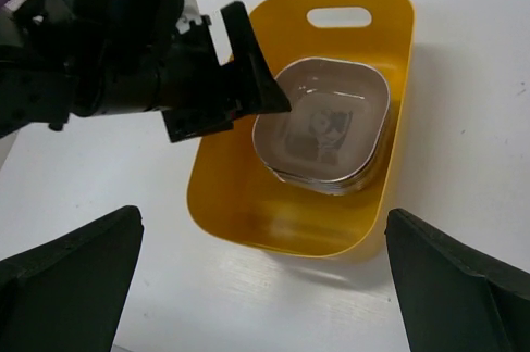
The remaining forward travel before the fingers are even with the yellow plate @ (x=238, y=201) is 22.8 centimetres.
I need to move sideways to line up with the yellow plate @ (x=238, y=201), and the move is 4.6 centimetres to the left.
